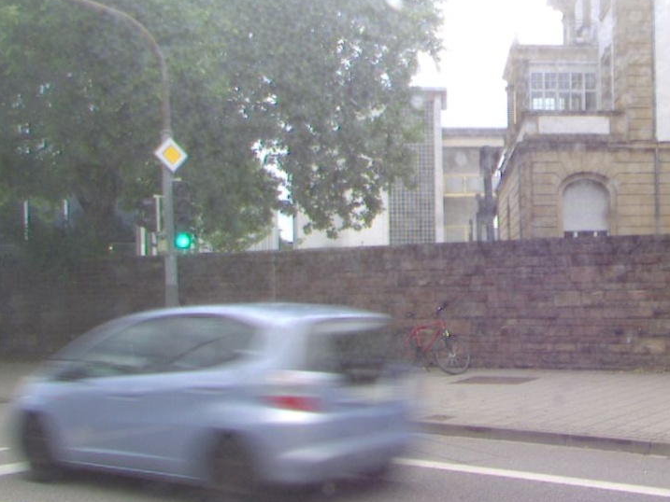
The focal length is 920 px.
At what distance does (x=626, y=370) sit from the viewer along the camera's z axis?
14897mm

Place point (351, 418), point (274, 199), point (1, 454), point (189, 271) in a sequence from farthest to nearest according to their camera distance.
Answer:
point (274, 199) → point (189, 271) → point (1, 454) → point (351, 418)

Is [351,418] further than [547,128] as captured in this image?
No

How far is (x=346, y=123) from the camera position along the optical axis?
28.5m

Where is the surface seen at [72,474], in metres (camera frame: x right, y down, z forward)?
(-2.10, 1.79, 8.15)

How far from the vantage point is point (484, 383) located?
47.1 feet

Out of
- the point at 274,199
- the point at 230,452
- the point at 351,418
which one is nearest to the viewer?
the point at 351,418

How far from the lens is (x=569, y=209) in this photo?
1180 inches

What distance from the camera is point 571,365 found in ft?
50.9

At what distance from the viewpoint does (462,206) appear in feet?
202

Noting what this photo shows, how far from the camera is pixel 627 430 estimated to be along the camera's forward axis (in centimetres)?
952

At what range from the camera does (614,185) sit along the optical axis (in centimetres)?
2944

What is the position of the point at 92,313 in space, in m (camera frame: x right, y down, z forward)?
(-5.37, 1.39, 22.69)

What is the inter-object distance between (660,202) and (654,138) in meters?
2.10

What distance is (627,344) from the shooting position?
14924 millimetres

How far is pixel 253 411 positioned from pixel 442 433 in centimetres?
141

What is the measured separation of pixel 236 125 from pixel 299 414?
22518 mm

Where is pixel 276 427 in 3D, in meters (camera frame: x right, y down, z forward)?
(-0.38, 1.16, 6.45)

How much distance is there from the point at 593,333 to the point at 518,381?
1.85 metres

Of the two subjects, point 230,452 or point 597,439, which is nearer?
point 230,452

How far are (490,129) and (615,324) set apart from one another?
45471 millimetres

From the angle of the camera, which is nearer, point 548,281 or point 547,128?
point 548,281

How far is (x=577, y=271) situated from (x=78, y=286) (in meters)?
12.4
